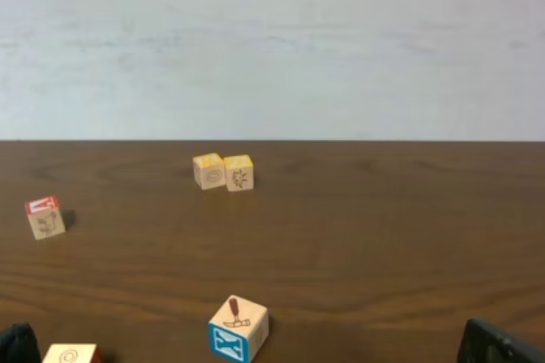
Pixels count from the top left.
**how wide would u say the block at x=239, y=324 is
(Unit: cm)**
3.8 centimetres

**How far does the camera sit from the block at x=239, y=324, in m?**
0.281 metres

